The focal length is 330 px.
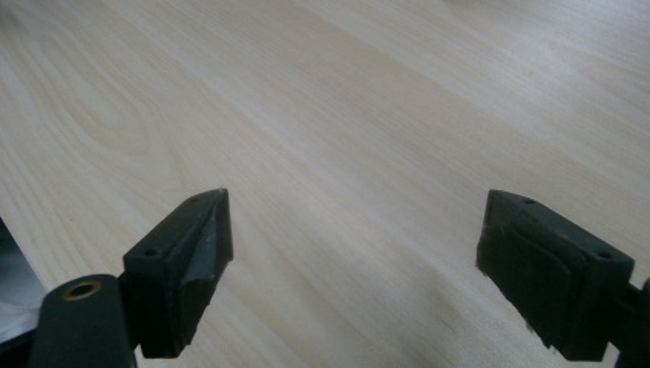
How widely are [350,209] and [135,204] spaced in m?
0.096

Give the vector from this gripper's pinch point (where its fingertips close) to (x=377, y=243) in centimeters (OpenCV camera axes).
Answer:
(1.3, 1.8, 2.3)

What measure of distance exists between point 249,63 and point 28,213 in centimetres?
12.8

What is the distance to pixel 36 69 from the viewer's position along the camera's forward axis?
0.193m

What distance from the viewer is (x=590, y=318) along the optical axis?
0.064m

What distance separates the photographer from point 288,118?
0.549ft

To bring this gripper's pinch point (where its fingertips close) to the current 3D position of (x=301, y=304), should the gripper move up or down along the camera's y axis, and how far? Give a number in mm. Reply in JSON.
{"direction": "down", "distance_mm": 39}

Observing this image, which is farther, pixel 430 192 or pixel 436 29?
pixel 436 29

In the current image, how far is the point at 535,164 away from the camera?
5.87 inches

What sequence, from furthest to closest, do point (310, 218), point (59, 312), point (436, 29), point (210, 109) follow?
1. point (436, 29)
2. point (210, 109)
3. point (310, 218)
4. point (59, 312)

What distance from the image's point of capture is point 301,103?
17.2 cm

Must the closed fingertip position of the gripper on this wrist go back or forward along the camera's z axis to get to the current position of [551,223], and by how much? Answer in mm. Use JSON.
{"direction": "back", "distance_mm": 39}

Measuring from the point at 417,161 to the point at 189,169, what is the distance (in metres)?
0.106

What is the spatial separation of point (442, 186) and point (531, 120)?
60mm

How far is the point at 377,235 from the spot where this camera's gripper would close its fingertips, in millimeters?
31

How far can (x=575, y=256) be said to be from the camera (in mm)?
65

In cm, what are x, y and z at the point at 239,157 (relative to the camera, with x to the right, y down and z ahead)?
(-4.0, -1.3, 15.8)

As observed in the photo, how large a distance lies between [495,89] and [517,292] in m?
0.125

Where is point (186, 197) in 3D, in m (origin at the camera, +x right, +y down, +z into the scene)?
(-0.062, 0.006, 0.149)

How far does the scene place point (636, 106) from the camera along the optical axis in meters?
0.162

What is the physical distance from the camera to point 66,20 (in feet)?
0.698

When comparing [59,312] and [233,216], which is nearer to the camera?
[59,312]

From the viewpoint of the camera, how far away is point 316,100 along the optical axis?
0.172 meters

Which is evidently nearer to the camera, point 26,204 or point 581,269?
point 581,269

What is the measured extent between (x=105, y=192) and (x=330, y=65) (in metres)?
0.129

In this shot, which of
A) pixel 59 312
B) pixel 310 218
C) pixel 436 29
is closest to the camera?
pixel 59 312

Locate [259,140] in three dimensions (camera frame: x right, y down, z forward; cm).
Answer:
(-3.1, -2.1, 16.2)
